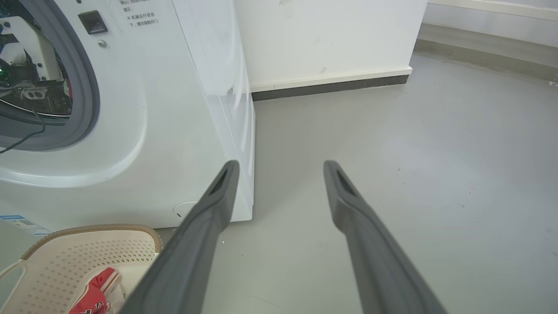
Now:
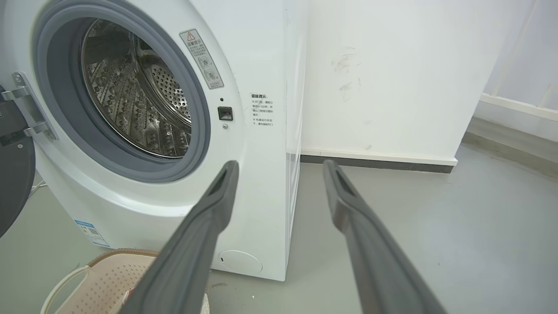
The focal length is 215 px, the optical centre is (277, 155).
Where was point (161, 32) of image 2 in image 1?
out of view
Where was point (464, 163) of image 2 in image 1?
[419, 70]
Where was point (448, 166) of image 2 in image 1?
[403, 76]
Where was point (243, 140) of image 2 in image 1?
[131, 56]
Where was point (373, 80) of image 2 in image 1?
out of view
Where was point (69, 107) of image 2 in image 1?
out of view
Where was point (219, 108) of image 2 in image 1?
[81, 15]
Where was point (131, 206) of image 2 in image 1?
[46, 182]
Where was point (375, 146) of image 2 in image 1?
[329, 67]
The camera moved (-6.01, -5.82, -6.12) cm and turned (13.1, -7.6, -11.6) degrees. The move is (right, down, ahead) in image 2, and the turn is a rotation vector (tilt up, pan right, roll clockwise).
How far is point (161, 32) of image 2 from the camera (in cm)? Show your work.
In image 1: out of view, so can't triangulate
Depth ≈ 29.4 cm
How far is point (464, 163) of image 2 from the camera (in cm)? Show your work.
In image 1: (419, 70)
Lens distortion: too large to triangulate
Depth ≈ 102.3 cm
